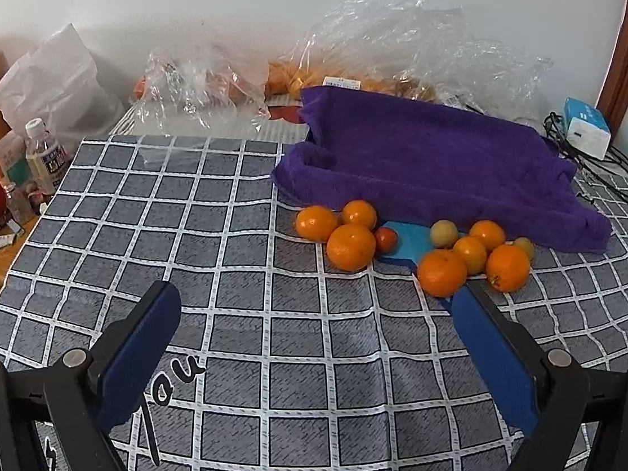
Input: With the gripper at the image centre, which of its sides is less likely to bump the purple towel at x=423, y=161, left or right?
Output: Left.
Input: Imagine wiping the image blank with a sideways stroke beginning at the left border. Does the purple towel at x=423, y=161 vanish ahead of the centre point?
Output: No.
